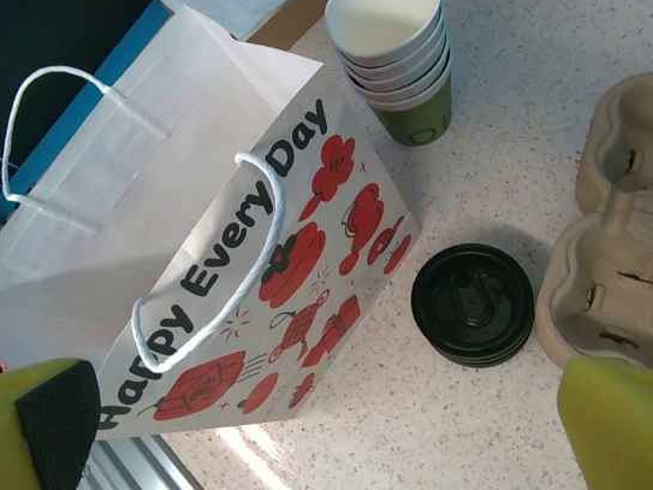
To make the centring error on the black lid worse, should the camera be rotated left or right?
Left.
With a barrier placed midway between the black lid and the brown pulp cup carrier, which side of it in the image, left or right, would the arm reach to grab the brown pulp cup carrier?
Right.
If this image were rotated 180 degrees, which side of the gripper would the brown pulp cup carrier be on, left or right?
Left.
